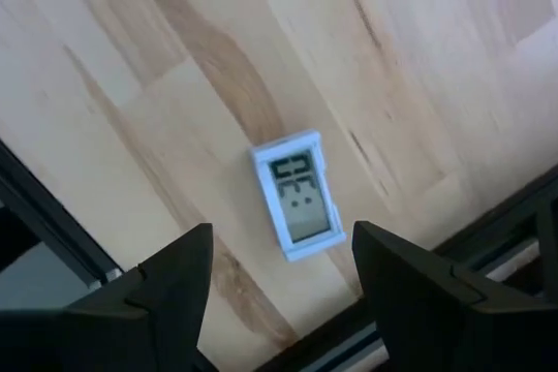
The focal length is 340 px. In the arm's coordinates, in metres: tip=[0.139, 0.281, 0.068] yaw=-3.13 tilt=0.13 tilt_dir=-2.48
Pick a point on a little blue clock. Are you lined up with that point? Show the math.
Little blue clock: pixel (288, 159)
Where the gripper would land: (267, 188)
Offset right in the image ≈ 0.011 m
Offset up in the image ≈ 0.014 m
Image right, in the arm's axes = (cos(yaw), sin(yaw)) = (cos(-3.13), sin(-3.13)) = (-1.000, -0.012)
Image up, in the arm's axes = (-sin(yaw), cos(yaw)) = (0.012, -1.000)
Move = offset right × image right + offset up × image up = 0.011 × (-1.000, -0.012) + 0.014 × (0.012, -1.000) = (-0.011, -0.014) m
Goal = tip + move = (0.139, 0.281) + (-0.011, -0.014) = (0.128, 0.267) m
Length of the move = √((-0.011)² + (-0.014)²) = 0.018 m
Lined up (within 0.02 m)? 0.018 < 0.02, so yes
